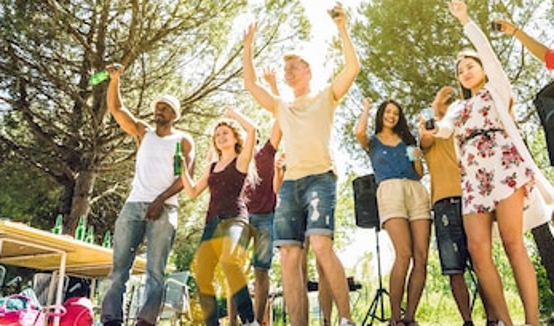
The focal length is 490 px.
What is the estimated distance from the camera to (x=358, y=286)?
643 cm

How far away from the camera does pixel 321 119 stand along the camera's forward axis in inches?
114

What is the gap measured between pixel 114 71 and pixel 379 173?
7.09 ft

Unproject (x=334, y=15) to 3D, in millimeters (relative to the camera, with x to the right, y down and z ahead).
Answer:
(335, -852, 2759)

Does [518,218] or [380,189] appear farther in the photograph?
[380,189]

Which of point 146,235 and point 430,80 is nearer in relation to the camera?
point 146,235

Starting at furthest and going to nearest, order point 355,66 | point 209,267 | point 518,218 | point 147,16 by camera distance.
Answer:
point 147,16 > point 209,267 > point 355,66 > point 518,218

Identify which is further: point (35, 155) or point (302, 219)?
point (35, 155)

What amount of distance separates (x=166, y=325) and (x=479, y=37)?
35.0 ft

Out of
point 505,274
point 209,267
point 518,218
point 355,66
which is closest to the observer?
point 518,218

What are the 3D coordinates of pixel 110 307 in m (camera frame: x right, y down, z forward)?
(-1.08, 0.94, 3.45)

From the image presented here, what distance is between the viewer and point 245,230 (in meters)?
3.36

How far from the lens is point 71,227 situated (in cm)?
831

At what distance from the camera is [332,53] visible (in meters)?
10.4

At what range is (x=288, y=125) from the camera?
9.80 feet

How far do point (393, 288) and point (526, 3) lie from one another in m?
7.16

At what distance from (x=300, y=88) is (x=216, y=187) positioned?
34.2 inches

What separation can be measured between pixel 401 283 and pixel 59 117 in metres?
7.63

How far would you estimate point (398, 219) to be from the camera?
121 inches

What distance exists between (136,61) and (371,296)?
11.3 m

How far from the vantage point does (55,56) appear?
27.3ft

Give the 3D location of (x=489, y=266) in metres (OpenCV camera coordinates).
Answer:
(1.07, 0.51, 2.43)

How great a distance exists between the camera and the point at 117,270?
138 inches
